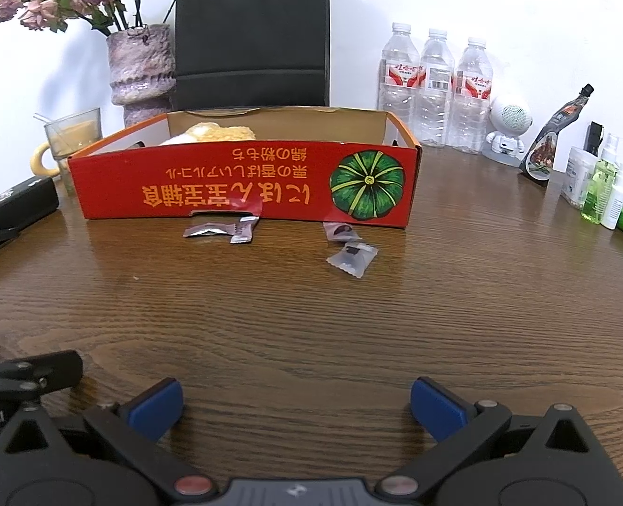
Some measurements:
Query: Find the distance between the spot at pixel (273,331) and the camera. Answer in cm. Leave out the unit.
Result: 18.8
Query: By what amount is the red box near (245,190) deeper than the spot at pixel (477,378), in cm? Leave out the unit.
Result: 13.0
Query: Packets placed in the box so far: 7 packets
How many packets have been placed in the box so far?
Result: 7 packets
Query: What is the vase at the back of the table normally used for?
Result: It is used for holding and displaying flowers.
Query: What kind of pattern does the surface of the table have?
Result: Wood grain
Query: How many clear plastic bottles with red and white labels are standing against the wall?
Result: Three
